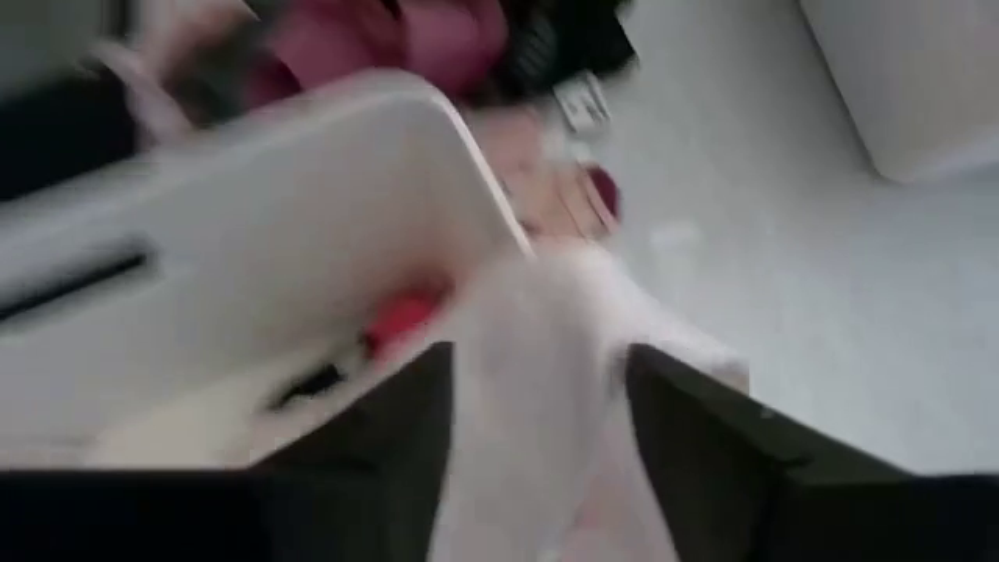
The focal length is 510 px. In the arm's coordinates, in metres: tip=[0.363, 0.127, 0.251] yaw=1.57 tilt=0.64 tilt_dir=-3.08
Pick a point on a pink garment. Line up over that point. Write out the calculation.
Pink garment: at (337, 38)
Spot straight below the gripper: (530, 404)
Gap right in the image ~ -0.116 m
Gap up in the image ~ 0.214 m
Image right, in the arm's axes = (cos(yaw), sin(yaw)) = (cos(1.57), sin(1.57)) = (0.001, 1.000)
Image up, in the arm's axes = (-sin(yaw), cos(yaw)) = (-1.000, 0.001)
Move = gap right * image right + gap up * image up = -0.116 * (0.001, 1.000) + 0.214 * (-1.000, 0.001) = (-0.214, -0.116) m
New position = tip + move = (0.363, 0.127) + (-0.214, -0.116) = (0.149, 0.011) m
Length of the move = sqrt((-0.214)**2 + (-0.116)**2) = 0.243 m
Lined up already (within 0.02 m)? 0.243 >= 0.02, so no
